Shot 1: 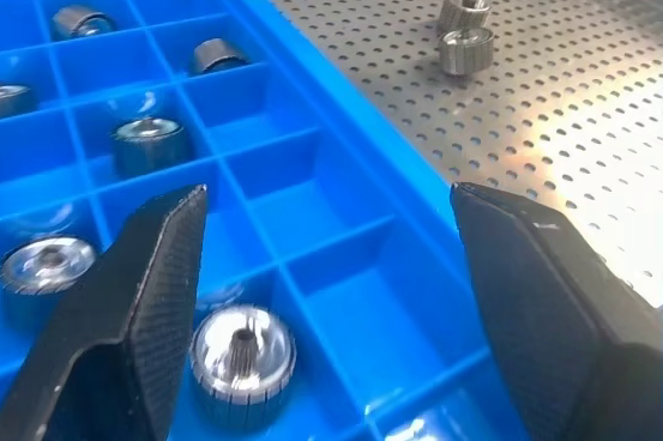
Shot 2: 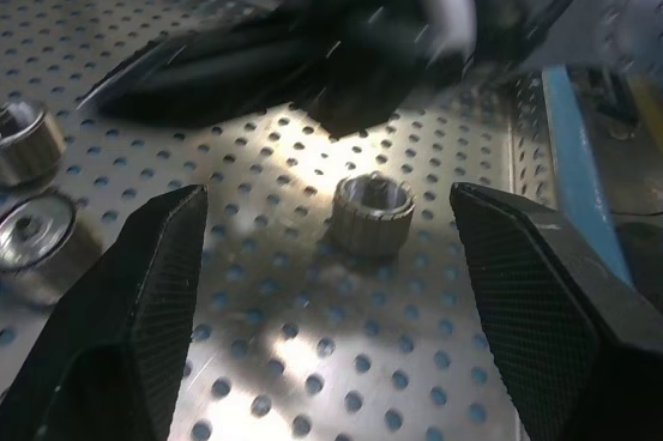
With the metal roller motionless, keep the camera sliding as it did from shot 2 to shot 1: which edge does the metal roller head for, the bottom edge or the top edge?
the top edge
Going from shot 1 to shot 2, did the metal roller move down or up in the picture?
down
